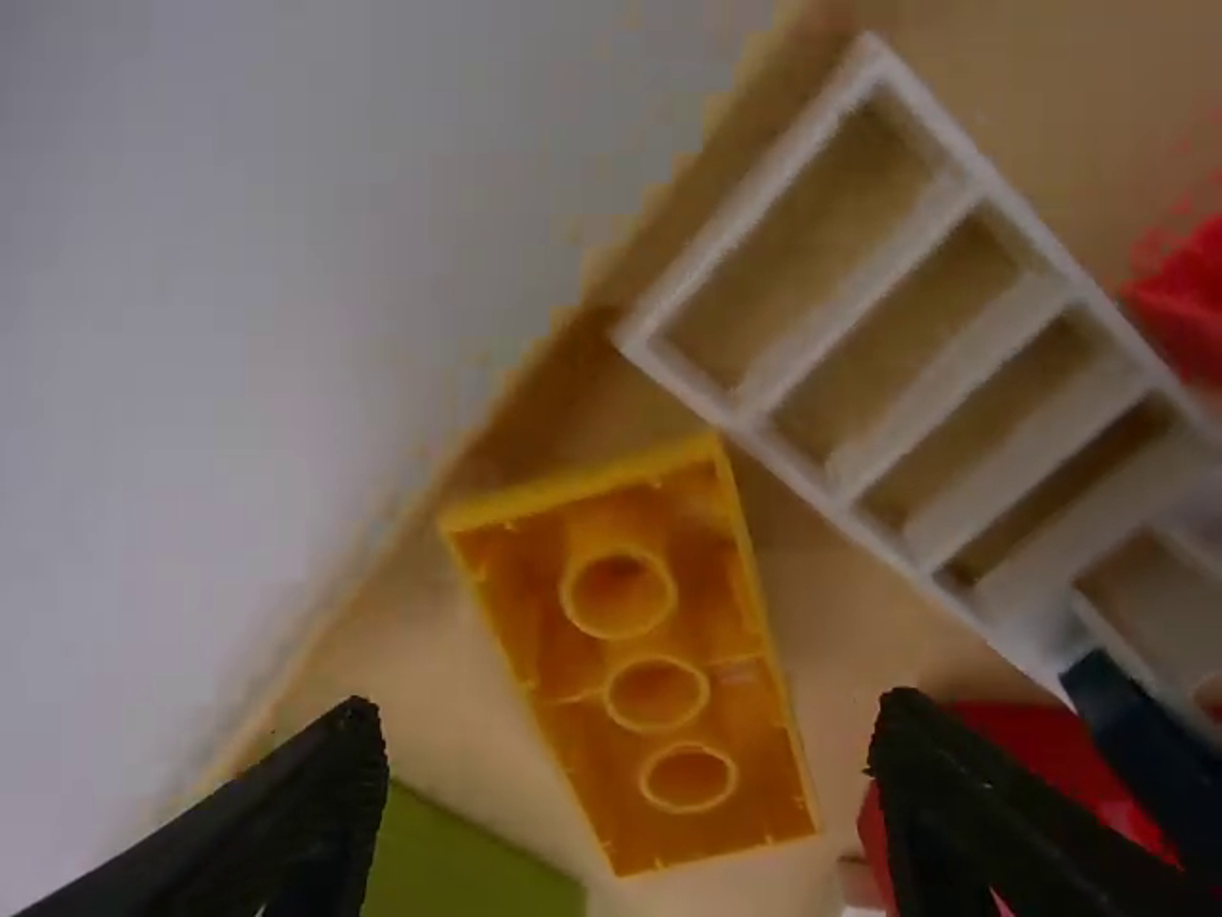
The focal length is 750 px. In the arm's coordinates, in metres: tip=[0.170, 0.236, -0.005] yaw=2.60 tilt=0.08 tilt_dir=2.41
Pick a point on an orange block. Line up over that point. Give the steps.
Orange block: at (673, 660)
Spot straight below the gripper: (629, 721)
Error right in the picture ≈ 0.007 m
Error up in the picture ≈ 0.009 m
Picture right, in the arm's axes = (cos(yaw), sin(yaw)) = (cos(2.60), sin(2.60)) = (-0.857, 0.516)
Picture up, in the arm's axes = (-sin(yaw), cos(yaw)) = (-0.516, -0.857)
Move = error right × picture right + error up × picture up = 0.007 × (-0.857, 0.516) + 0.009 × (-0.516, -0.857) = (-0.011, -0.004) m
Goal = tip + move = (0.170, 0.236) + (-0.011, -0.004) = (0.159, 0.232) m
Distance to move = √((-0.011)² + (-0.004)²) = 0.012 m
Lined up to begin with (within 0.02 m)? 0.012 < 0.02, so yes
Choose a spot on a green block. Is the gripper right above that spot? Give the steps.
Green block: at (461, 862)
Spot straight below the gripper: (629, 721)
Error right in the picture ≈ -0.030 m
Error up in the picture ≈ -0.052 m
Picture right, in the arm's axes = (cos(yaw), sin(yaw)) = (cos(2.60), sin(2.60)) = (-0.857, 0.516)
Picture up, in the arm's axes = (-sin(yaw), cos(yaw)) = (-0.516, -0.857)
Move = error right × picture right + error up × picture up = -0.030 × (-0.857, 0.516) + (-0.052) × (-0.516, -0.857) = (0.053, 0.029) m
Goal = tip + move = (0.170, 0.236) + (0.053, 0.029) = (0.223, 0.265) m
Distance to move = √(0.053² + 0.029²) = 0.060 m
Lined up (within 0.02 m)? 0.060 ≥ 0.02, so no
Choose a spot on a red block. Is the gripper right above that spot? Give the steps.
Red block: at (1062, 751)
Spot straight below the gripper: (629, 721)
Error right in the picture ≈ 0.074 m
Error up in the picture ≈ -0.026 m
Picture right, in the arm's axes = (cos(yaw), sin(yaw)) = (cos(2.60), sin(2.60)) = (-0.857, 0.516)
Picture up, in the arm's axes = (-sin(yaw), cos(yaw)) = (-0.516, -0.857)
Move = error right × picture right + error up × picture up = 0.074 × (-0.857, 0.516) + (-0.026) × (-0.516, -0.857) = (-0.050, 0.060) m
Goal = tip + move = (0.170, 0.236) + (-0.050, 0.060) = (0.120, 0.296) m
Distance to move = √((-0.050)² + 0.060²) = 0.078 m
Lined up (within 0.02 m)? 0.078 ≥ 0.02, so no
